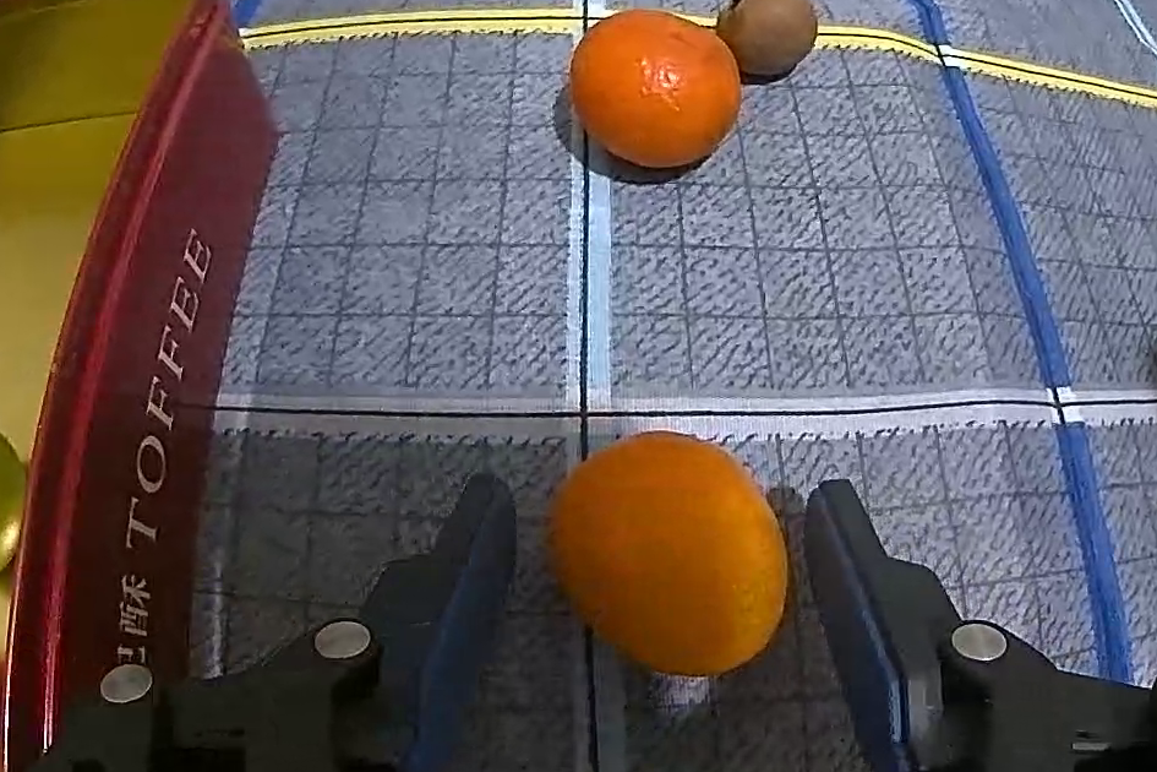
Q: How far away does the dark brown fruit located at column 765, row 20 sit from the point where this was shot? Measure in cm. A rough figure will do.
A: 17 centimetres
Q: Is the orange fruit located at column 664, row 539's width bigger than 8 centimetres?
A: No
